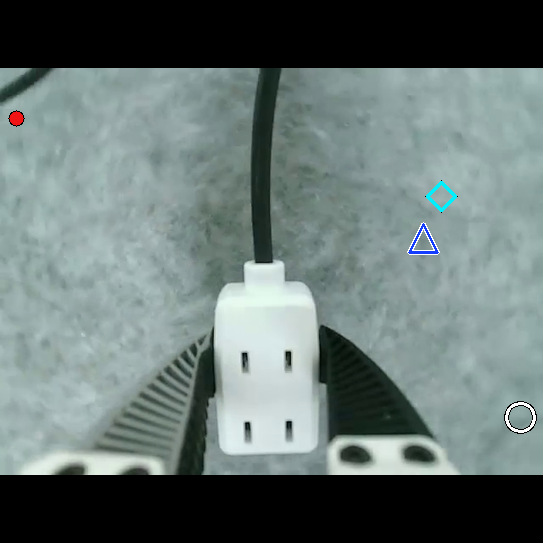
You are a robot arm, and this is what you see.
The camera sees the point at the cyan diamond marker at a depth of 5.6 inches.
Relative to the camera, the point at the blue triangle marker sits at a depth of 5.6 inches.
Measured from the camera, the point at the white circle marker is 6.1 inches away.
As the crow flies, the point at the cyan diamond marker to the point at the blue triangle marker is 0.6 inches.
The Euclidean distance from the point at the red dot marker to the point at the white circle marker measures 8.8 inches.
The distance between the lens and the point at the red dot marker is 5.3 inches.
